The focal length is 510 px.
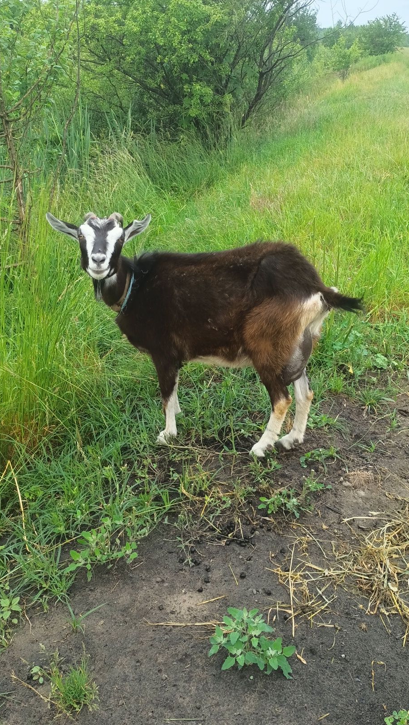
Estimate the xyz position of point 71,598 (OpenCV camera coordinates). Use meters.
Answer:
(-0.63, 1.11, 2.48)

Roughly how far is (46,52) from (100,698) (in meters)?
4.85

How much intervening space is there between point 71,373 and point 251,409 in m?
1.25

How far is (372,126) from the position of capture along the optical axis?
8896 millimetres

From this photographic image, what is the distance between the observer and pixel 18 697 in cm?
212

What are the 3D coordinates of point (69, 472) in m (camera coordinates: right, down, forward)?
(-0.79, 0.65, 3.07)

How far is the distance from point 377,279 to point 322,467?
80.8 inches

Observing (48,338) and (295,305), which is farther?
(48,338)

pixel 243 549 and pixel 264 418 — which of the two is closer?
pixel 243 549

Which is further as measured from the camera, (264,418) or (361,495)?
(264,418)

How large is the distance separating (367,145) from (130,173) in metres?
3.59

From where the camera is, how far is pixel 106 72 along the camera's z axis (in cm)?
970

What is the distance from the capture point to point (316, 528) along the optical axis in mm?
2736

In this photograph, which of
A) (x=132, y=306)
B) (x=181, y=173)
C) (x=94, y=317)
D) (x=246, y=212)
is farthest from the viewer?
(x=181, y=173)

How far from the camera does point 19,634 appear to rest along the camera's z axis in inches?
92.5

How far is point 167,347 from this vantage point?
324 cm

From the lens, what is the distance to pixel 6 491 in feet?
9.78

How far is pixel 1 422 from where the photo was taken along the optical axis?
307cm

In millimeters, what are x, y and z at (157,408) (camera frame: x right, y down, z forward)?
(-332, 318, 3625)

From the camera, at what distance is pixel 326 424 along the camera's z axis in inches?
135

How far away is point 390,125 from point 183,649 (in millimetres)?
9064

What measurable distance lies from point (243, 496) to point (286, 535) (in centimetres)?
33

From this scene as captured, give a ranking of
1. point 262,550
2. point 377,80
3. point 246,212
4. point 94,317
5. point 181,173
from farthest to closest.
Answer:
point 377,80
point 181,173
point 246,212
point 94,317
point 262,550
